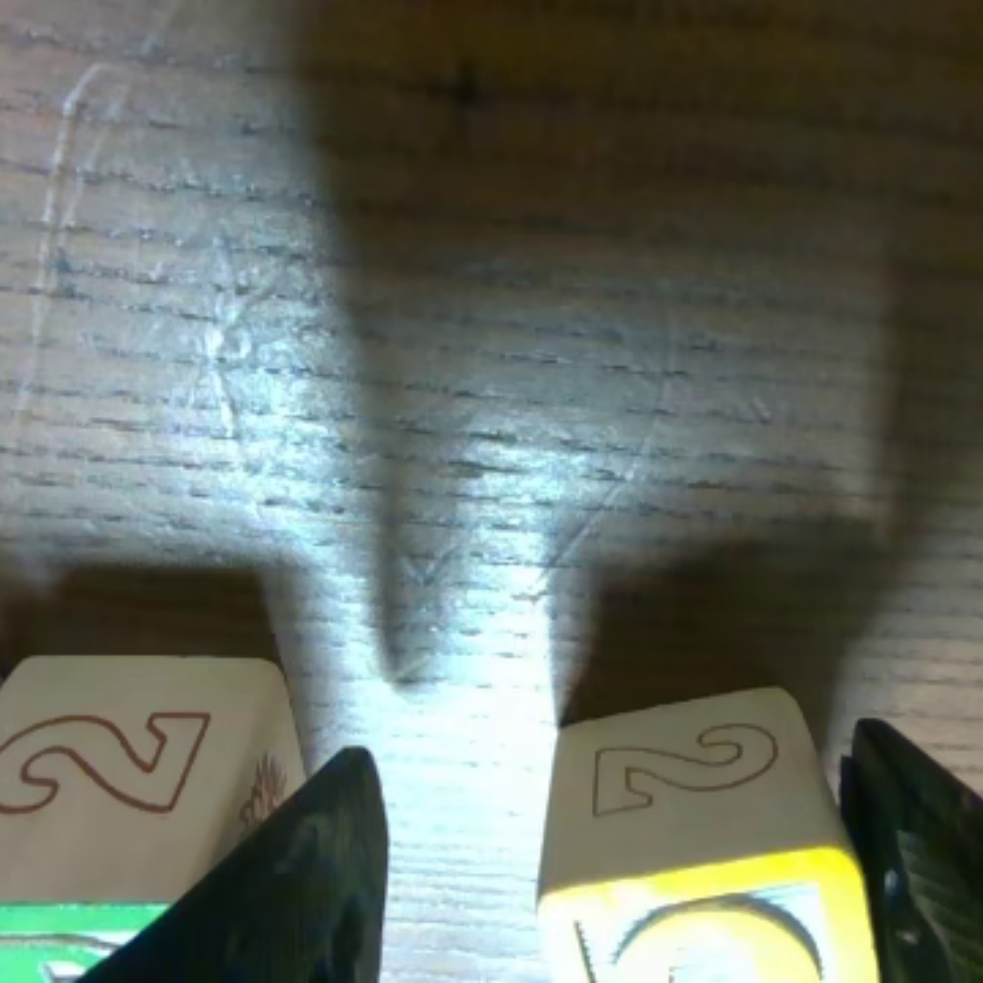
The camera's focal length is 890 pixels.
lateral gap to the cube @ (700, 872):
Right 1.1 centimeters
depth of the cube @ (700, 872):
8.8 centimeters
